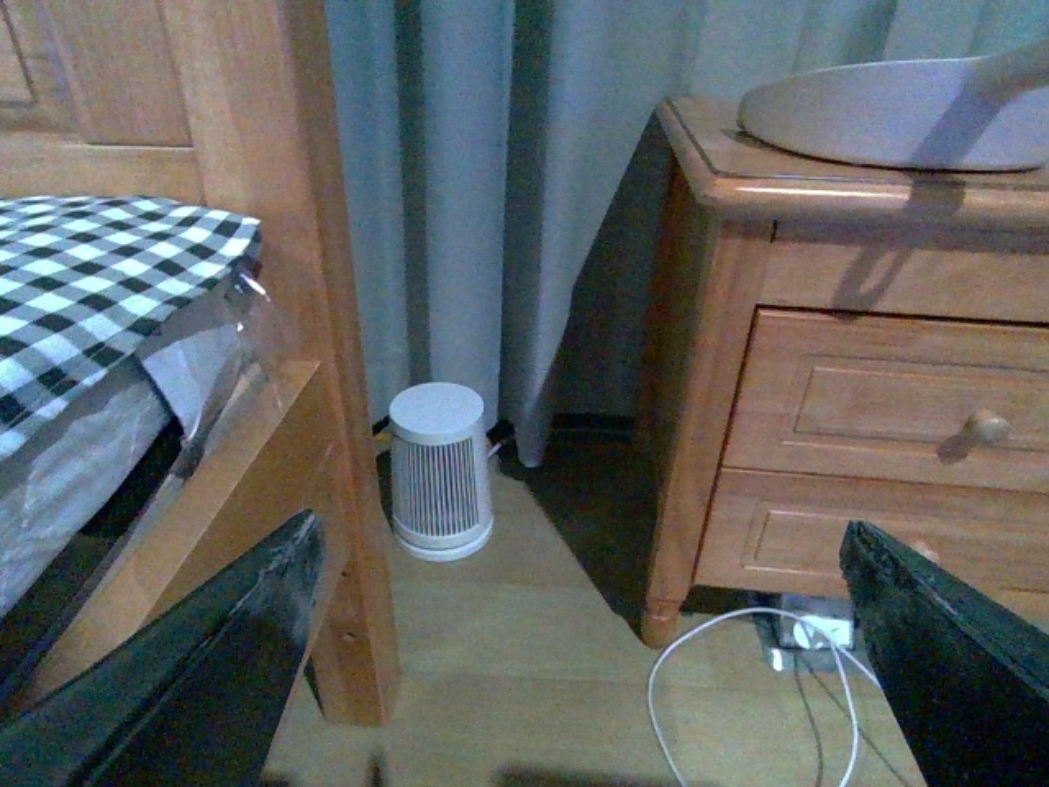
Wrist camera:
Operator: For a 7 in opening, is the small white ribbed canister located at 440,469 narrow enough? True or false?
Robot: true
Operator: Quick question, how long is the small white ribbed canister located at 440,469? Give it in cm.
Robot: about 22.7 cm
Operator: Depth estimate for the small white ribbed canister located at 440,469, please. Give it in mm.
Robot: about 767 mm
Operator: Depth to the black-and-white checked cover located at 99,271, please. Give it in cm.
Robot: about 25.9 cm
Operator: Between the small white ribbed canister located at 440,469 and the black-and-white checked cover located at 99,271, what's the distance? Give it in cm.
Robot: about 52.9 cm
